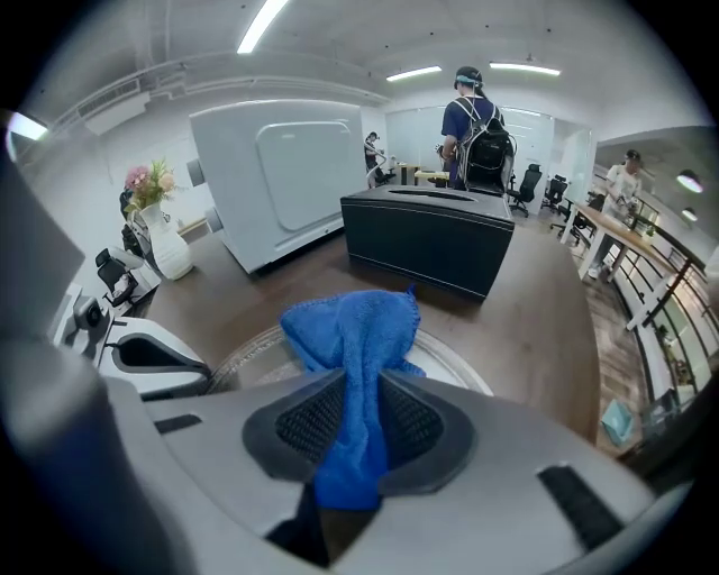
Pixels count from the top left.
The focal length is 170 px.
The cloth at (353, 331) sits 11.6 cm from the camera.
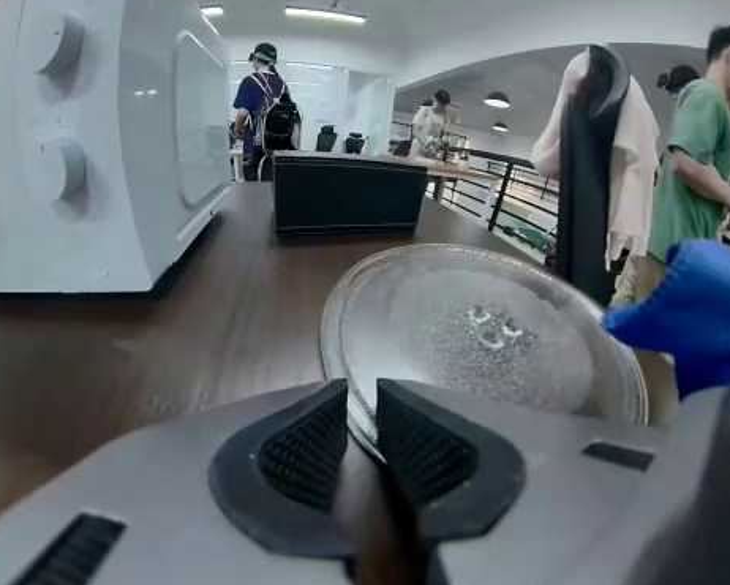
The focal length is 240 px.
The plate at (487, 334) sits 16.4 cm from the camera.
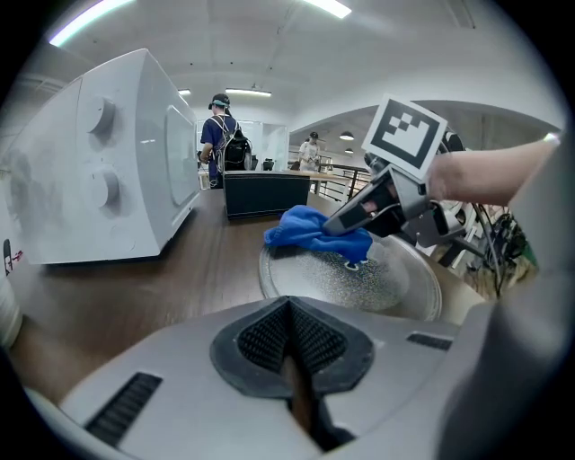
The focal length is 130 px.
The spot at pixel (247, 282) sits 14.3 cm from the camera.
